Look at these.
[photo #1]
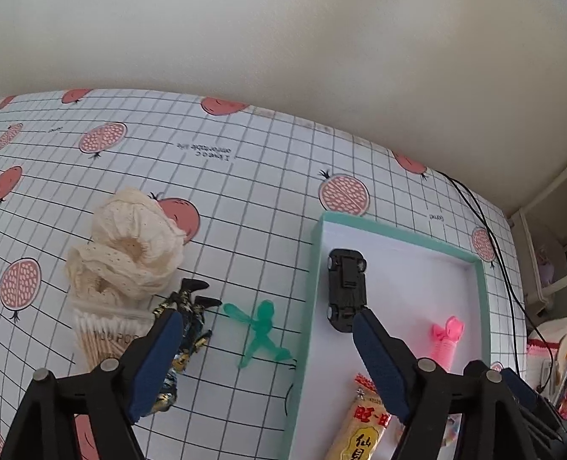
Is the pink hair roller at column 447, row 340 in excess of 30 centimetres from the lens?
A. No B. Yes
A
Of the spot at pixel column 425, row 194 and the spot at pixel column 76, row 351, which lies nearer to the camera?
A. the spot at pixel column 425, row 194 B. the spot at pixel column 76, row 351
B
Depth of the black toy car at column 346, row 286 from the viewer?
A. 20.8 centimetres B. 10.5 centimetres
A
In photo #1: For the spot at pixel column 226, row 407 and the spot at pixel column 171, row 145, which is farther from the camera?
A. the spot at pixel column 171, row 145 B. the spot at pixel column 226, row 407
A
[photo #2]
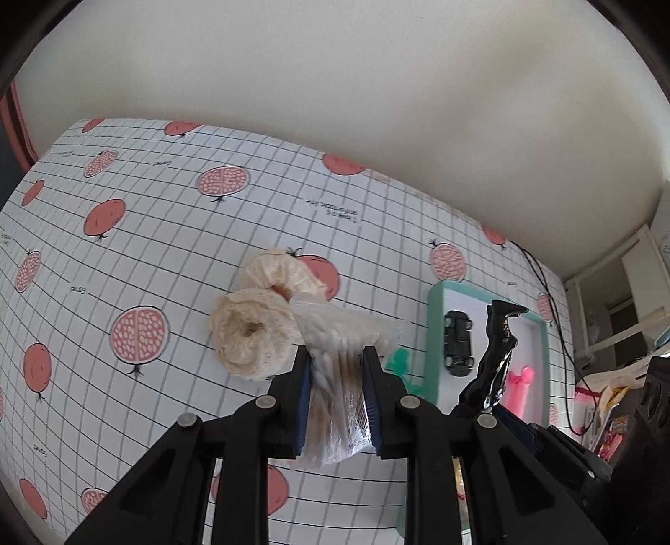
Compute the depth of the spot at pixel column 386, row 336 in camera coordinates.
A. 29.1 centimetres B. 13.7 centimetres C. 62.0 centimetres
B
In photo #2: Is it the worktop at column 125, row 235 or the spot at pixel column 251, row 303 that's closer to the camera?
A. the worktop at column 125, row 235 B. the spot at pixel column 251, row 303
B
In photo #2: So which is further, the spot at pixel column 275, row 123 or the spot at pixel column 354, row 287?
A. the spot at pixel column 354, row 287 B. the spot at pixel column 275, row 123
B
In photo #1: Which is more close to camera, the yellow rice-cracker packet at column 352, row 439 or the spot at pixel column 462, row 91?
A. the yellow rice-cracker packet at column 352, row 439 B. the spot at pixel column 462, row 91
A
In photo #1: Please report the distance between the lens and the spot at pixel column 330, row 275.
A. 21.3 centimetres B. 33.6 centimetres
A
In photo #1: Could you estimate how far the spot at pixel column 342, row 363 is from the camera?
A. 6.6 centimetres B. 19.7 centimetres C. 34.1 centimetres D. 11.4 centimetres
B
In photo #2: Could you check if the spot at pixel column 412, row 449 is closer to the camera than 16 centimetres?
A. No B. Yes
B
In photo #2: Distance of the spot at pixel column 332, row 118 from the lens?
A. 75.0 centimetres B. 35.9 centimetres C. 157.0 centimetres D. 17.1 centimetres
B
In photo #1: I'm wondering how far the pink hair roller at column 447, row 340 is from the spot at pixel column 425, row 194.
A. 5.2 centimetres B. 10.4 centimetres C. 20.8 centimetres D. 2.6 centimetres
C
